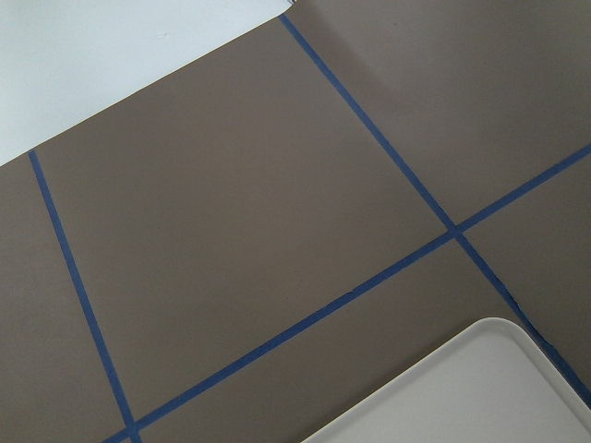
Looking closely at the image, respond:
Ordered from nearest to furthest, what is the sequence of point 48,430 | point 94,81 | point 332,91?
point 48,430, point 332,91, point 94,81

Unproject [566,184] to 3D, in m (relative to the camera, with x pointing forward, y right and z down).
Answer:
(0.477, 0.301, -0.044)

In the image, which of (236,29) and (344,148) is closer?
(344,148)

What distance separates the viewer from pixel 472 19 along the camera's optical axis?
22.69 inches

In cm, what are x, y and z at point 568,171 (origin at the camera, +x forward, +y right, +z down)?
(48.2, 30.7, -6.0)

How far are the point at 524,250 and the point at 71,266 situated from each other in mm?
519

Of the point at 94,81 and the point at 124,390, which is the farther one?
the point at 94,81

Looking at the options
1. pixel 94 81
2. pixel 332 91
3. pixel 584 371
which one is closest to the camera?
pixel 584 371

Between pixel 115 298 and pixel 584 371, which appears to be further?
pixel 115 298

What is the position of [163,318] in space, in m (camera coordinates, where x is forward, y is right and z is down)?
(0.481, -0.148, 0.106)

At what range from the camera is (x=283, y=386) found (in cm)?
43.9

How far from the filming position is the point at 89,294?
1.652 feet

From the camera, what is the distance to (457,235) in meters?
0.47

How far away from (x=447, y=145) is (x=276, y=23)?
0.30 meters

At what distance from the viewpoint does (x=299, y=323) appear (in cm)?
46.0

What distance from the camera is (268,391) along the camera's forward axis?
439 mm

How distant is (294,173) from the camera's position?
526 mm

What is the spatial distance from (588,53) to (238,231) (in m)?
0.49

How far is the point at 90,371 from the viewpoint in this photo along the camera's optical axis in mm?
470

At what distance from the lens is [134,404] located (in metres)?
0.45

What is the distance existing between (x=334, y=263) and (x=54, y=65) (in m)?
0.67

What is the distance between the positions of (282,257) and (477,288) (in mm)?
212

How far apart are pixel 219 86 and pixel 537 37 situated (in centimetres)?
42.3
